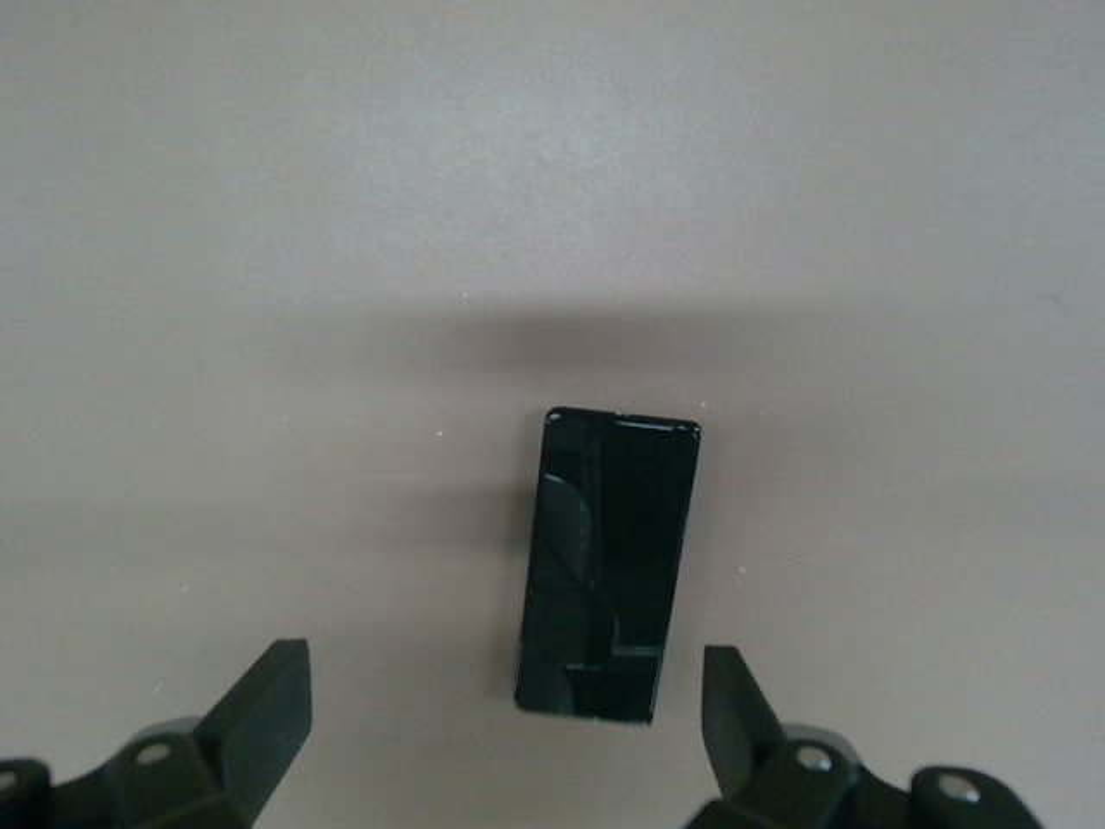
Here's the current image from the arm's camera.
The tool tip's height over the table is 0.156 meters.
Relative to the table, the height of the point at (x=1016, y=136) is 0.000 meters.
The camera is 0.300 meters above the table.
